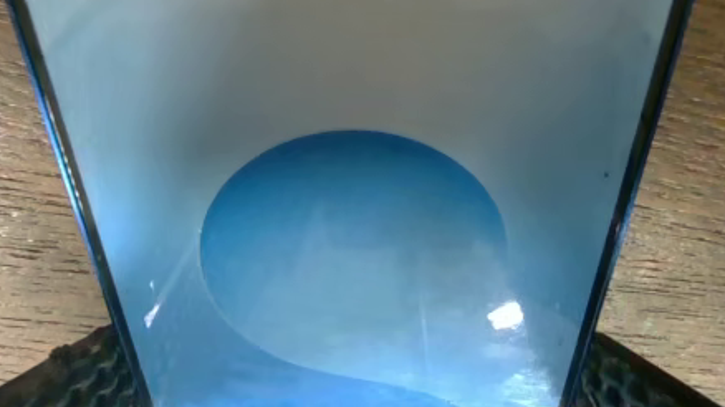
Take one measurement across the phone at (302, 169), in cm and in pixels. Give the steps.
Real size ~ 8.0 cm
Edges: (61, 171), (640, 168)
Size in pixels = sqrt((640 - 61)**2 + (171 - 168)**2) = 579 px
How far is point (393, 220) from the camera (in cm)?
7.4
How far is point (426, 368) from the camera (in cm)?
8.6
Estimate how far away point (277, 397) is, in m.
0.09
